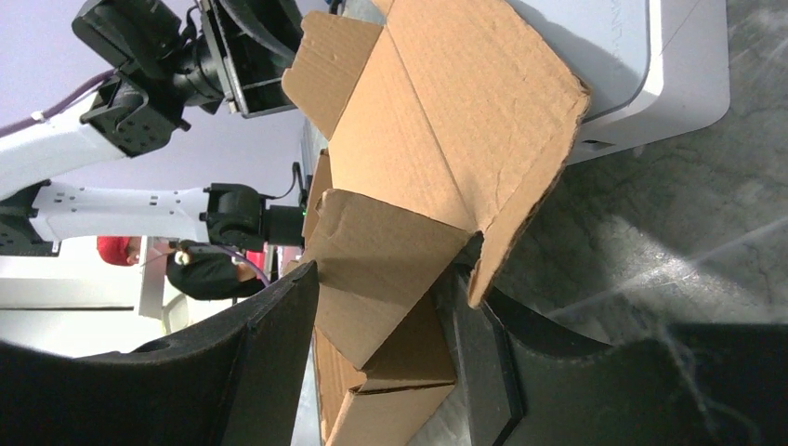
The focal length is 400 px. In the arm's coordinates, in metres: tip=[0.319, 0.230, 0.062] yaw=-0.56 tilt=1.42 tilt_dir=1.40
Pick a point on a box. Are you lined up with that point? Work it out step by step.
Box: at (381, 400)
Going straight down, the gripper lands at: (385, 271)
Gap right in the picture ~ -0.048 m
Gap up in the picture ~ -0.051 m
Picture right, in the arm's axes = (cos(yaw), sin(yaw)) = (cos(-0.56), sin(-0.56)) = (0.847, -0.531)
Picture up, in the arm's axes = (-sin(yaw), cos(yaw)) = (0.531, 0.847)
Move = gap right * picture right + gap up * picture up = -0.048 * (0.847, -0.531) + (-0.051) * (0.531, 0.847) = (-0.068, -0.018) m
Target = tip + move = (0.319, 0.230) + (-0.068, -0.018) = (0.251, 0.212) m
Length of the move = sqrt((-0.068)**2 + (-0.018)**2) = 0.070 m
Lined up (within 0.02 m)? 0.070 >= 0.02, so no
